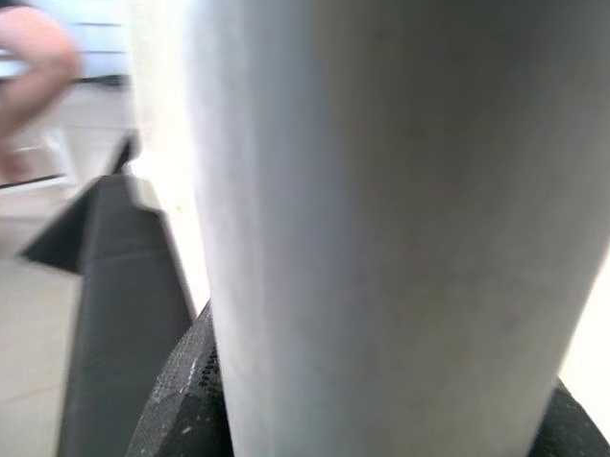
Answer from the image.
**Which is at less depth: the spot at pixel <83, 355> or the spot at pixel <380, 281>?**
spot at pixel <380, 281>

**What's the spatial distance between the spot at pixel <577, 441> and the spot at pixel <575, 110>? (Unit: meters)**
0.053

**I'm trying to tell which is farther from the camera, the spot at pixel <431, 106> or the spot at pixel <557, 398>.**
spot at pixel <557, 398>

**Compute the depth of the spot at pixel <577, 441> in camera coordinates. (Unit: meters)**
0.063

